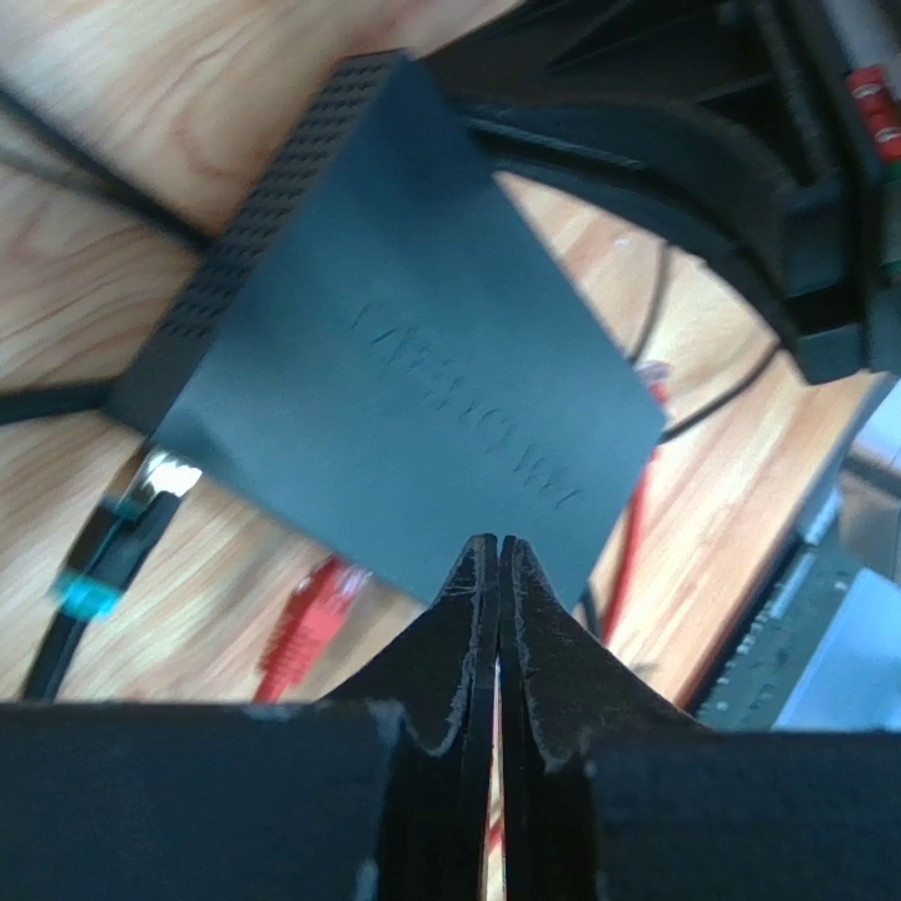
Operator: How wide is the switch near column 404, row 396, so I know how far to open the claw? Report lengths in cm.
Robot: Around 9.7 cm
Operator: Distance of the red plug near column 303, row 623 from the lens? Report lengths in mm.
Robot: Around 200 mm
